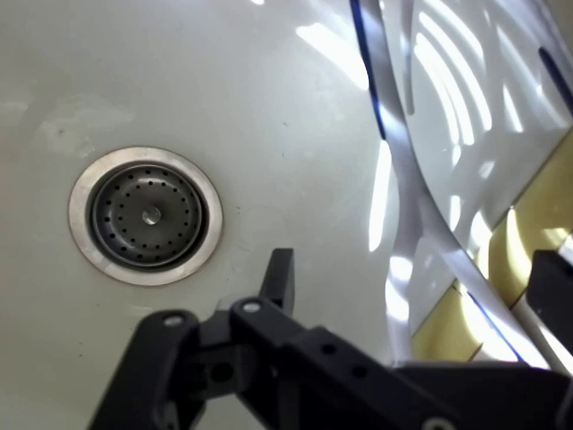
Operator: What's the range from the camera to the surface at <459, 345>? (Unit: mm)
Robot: 197 mm
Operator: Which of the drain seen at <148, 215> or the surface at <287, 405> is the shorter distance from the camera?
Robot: the surface at <287, 405>
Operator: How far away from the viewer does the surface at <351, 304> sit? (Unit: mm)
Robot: 360 mm
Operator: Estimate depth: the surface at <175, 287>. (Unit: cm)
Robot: 35.9 cm
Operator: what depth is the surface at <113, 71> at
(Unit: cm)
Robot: 31.5 cm
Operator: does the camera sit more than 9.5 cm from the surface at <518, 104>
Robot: yes
